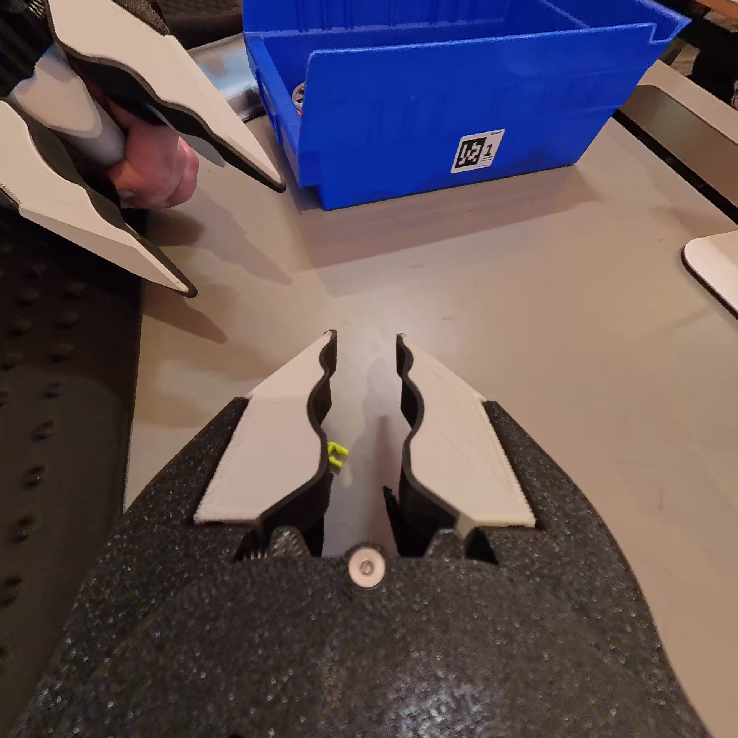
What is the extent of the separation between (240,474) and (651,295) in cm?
30.7

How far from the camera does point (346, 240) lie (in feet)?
0.813

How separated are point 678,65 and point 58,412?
11.029 ft

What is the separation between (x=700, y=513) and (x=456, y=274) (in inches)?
7.82

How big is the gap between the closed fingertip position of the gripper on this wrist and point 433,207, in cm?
18.3

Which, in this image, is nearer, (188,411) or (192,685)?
(192,685)

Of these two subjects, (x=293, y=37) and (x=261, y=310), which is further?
(x=293, y=37)

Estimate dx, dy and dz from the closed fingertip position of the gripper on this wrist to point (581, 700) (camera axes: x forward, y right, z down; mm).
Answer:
(-114, 26, 56)

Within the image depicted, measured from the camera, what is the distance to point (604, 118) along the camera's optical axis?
272 mm

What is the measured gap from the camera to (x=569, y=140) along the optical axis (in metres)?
0.282

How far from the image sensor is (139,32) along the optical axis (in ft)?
0.392

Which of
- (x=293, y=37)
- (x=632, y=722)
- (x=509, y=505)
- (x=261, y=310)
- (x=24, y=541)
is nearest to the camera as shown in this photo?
(x=632, y=722)

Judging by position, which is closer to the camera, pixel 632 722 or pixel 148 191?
pixel 632 722

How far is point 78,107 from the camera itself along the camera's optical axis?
14.3 centimetres

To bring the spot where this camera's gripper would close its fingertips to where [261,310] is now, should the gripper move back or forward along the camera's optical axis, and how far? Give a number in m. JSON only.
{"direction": "forward", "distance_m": 0.059}

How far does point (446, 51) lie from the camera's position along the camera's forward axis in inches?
7.22

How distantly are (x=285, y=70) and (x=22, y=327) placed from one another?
1.098ft

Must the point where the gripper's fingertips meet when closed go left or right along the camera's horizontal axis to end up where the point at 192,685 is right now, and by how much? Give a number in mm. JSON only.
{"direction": "left", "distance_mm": 23}

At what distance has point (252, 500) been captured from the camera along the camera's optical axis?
0.065m

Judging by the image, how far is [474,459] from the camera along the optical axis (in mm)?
75

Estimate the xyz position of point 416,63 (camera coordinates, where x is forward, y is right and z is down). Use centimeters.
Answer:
(18.4, 2.9, -18.2)

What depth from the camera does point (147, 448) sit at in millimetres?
165

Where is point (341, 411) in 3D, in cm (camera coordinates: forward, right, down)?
(18.1, -1.6, 2.5)

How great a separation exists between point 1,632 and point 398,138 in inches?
12.84

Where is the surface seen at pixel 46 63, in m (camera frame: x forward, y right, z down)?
(0.132, -0.138, -0.131)

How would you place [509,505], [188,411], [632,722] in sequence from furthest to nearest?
[188,411], [509,505], [632,722]

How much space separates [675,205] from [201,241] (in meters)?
0.423
